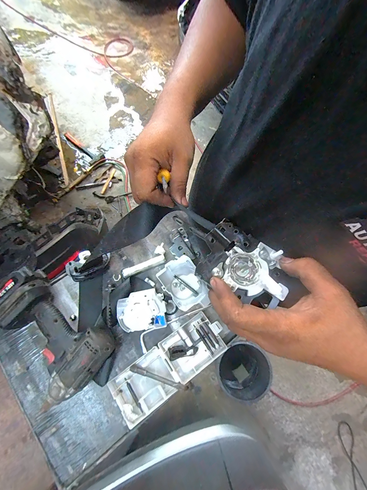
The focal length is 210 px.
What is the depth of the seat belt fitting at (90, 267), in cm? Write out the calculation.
Edge pixels: (67, 274), (110, 253)
Physical size ≈ 10.2 cm
Size in the image = √((110 − 67)² + (274 − 253)²) = 48 px
Depth = focal length × physical size ÷ size in the image = 210 × 10.2 ÷ 48 = 44.6 cm
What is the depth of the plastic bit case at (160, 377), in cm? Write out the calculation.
Edge pixels: (119, 406), (222, 325)
Physical size ≈ 25.5 cm
Size in the image = √((222 − 119)² + (406 − 325)²) = 131 px
Depth = focal length × physical size ÷ size in the image = 210 × 25.5 ÷ 131 = 40.9 cm
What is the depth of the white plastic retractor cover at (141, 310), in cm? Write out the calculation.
Edge pixels: (116, 310), (166, 310)
Physical size ≈ 9.9 cm
Size in the image = 166 − 116 = 50 px
Depth = focal length × physical size ÷ size in the image = 210 × 9.9 ÷ 50 = 41.6 cm
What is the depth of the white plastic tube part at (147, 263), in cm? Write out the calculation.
Edge pixels: (122, 278), (164, 249)
Physical size ≈ 11.3 cm
Size in the image = √((164 − 122)² + (278 − 249)²) = 51 px
Depth = focal length × physical size ÷ size in the image = 210 × 11.3 ÷ 51 = 46.5 cm
